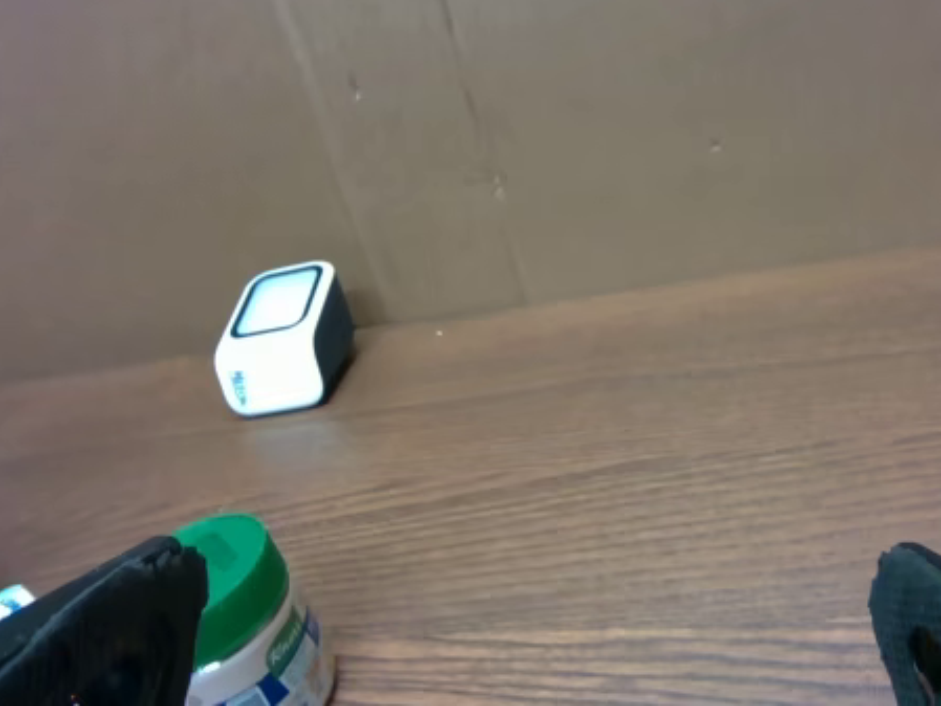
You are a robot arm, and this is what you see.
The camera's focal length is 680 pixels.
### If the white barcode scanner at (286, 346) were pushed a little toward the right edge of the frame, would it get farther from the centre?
No

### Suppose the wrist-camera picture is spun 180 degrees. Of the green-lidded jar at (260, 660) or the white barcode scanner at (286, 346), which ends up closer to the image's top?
The green-lidded jar

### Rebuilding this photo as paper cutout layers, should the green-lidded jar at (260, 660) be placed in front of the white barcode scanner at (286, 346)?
Yes

